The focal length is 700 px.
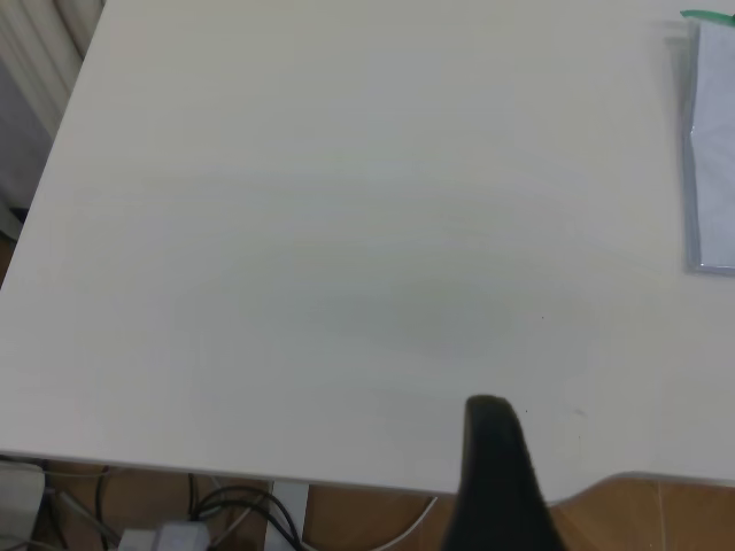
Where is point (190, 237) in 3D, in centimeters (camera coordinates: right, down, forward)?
(-13.9, -3.5, 52.8)

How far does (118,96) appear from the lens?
1.931 feet

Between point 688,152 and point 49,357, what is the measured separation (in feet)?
1.628

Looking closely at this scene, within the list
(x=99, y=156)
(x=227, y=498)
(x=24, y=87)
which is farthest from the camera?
(x=227, y=498)

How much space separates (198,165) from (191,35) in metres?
0.139

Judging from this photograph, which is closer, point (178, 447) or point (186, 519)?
point (178, 447)

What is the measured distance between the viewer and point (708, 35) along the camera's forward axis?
1.874 ft

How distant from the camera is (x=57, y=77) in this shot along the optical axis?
0.921 meters

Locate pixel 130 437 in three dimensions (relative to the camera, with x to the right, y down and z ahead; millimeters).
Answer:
(-160, 101, 463)

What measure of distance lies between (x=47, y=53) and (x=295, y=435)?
2.221ft

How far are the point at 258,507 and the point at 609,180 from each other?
1103mm

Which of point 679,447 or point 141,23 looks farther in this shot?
point 141,23

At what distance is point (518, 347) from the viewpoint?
48.7cm

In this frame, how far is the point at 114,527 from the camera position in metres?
1.460

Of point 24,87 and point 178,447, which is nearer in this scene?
point 178,447

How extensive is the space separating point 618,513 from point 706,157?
1.019 m

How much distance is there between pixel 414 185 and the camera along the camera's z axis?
0.546m

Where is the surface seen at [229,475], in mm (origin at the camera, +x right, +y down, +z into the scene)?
(-95, 125, 459)

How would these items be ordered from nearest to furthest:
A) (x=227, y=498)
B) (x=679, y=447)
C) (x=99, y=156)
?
1. (x=679, y=447)
2. (x=99, y=156)
3. (x=227, y=498)

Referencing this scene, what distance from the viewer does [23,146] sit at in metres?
1.224

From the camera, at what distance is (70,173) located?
0.555m

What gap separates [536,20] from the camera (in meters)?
0.616

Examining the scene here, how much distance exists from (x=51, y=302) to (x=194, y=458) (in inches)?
6.27
